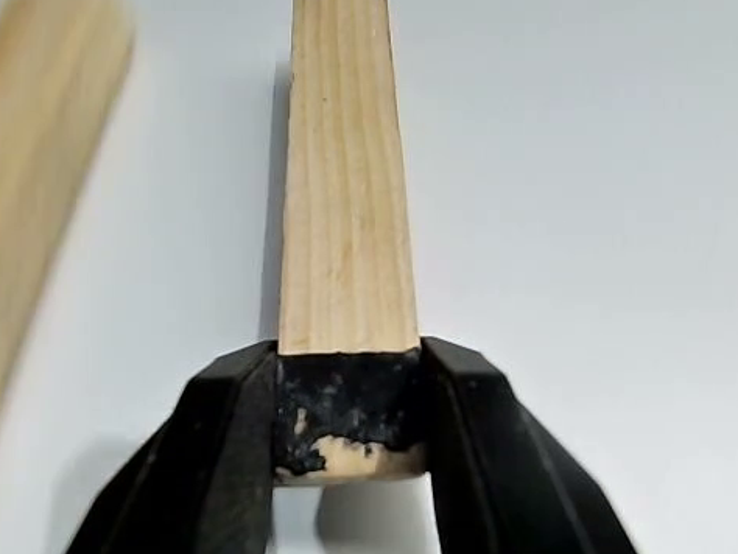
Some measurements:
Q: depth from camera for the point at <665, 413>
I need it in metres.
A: 0.102 meters.
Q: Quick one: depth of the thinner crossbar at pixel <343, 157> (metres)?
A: 0.114 meters.
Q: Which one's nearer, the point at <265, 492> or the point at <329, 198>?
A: The point at <265, 492>.
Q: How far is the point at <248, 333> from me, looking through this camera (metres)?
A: 0.119 meters.
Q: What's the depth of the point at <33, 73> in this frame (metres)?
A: 0.138 meters.
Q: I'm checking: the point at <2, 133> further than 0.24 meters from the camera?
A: No.
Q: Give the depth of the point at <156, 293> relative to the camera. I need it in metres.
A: 0.124 meters.
